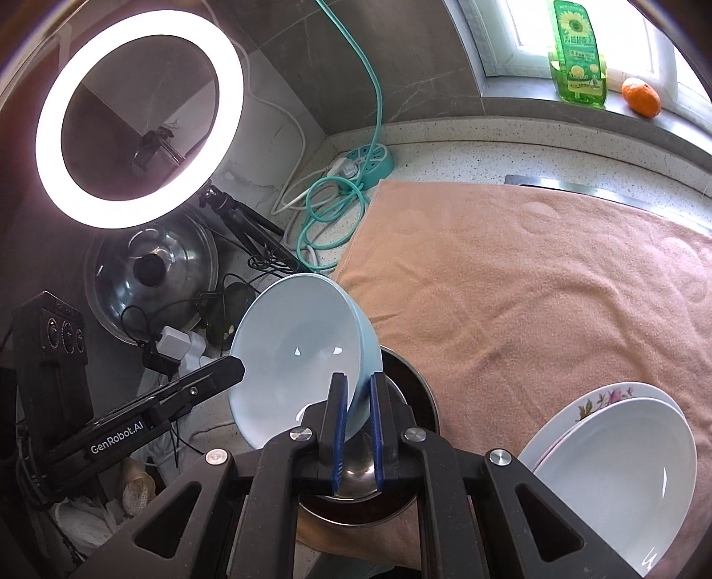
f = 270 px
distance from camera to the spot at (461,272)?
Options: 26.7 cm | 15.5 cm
26.7 cm

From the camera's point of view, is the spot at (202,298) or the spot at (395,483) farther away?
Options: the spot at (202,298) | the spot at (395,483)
the spot at (202,298)

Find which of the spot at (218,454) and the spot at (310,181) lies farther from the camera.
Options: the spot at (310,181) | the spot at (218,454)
the spot at (310,181)

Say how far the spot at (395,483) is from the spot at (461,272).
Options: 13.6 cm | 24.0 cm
24.0 cm

